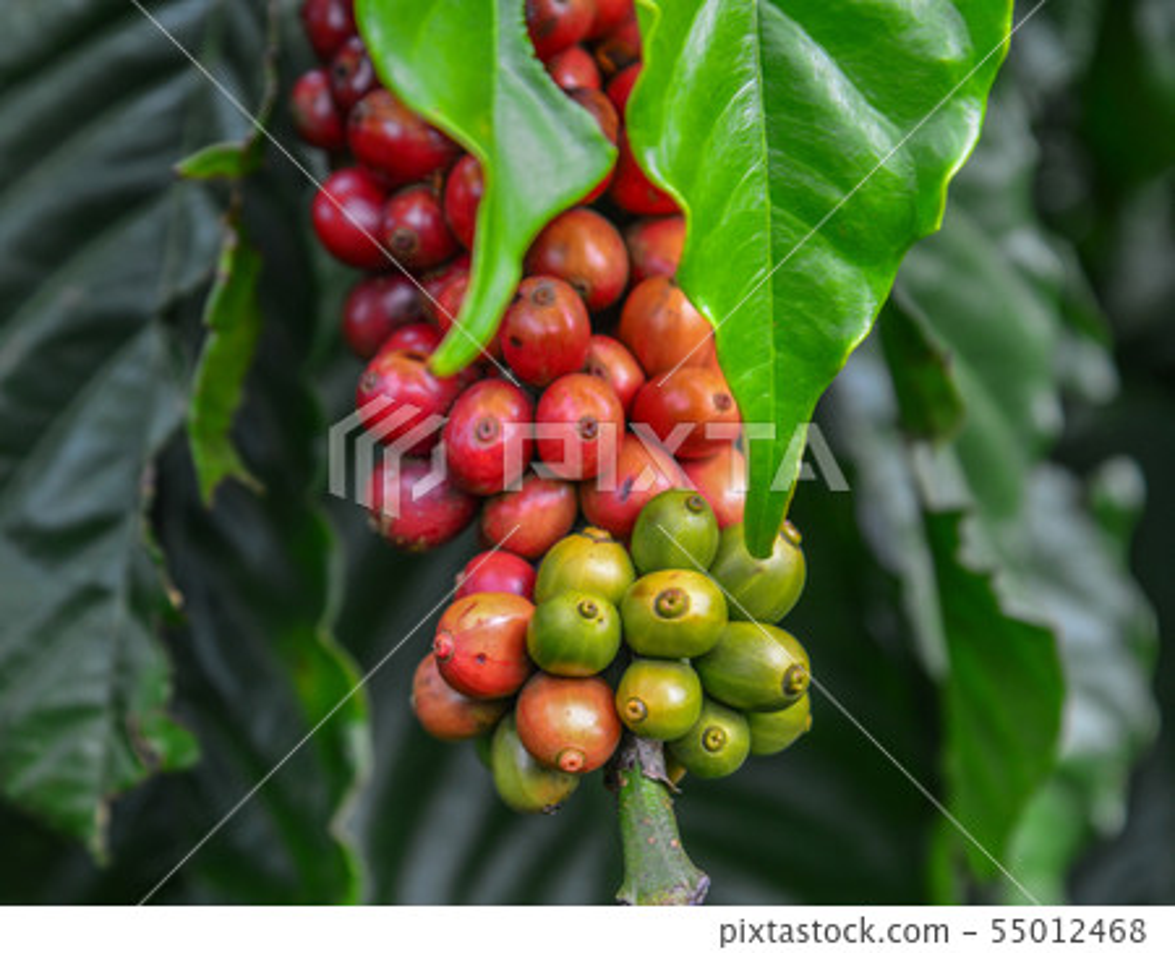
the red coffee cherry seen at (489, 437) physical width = 13 millimeters
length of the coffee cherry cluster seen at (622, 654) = 43 millimeters
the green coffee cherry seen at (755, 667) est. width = 12 millimeters
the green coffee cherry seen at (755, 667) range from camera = 197 millimeters
